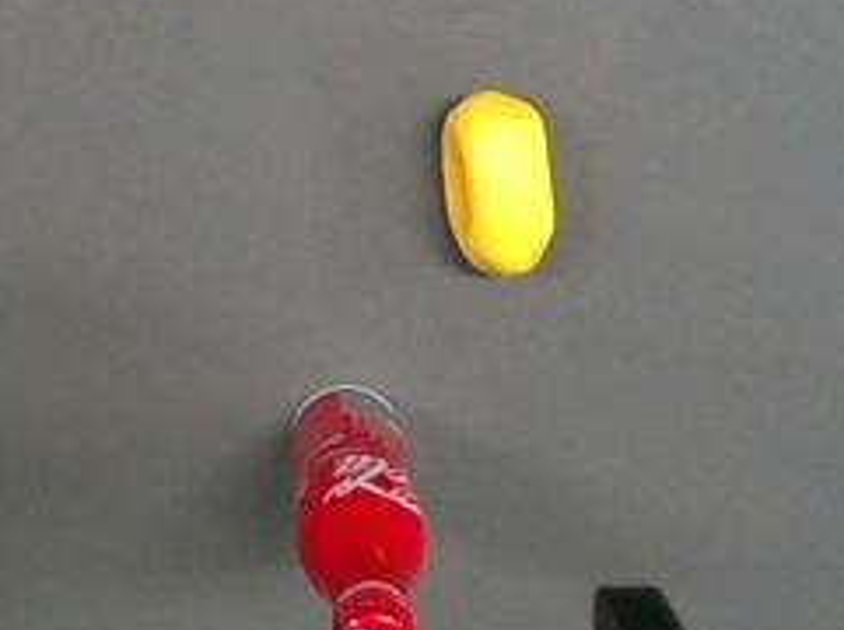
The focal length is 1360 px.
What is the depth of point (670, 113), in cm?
61.9
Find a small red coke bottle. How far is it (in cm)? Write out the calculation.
Position in the image: (362, 533)
Edge pixels: (298, 549), (420, 519)
Size in the image = √((420 - 298)² + (549 - 519)²) = 126 px
Real size ≈ 4.9 cm
Distance from the camera = focal length × real size / size in the image = 1360 × 4.9 / 126 = 52.9 cm
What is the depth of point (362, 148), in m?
0.620
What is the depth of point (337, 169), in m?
0.621
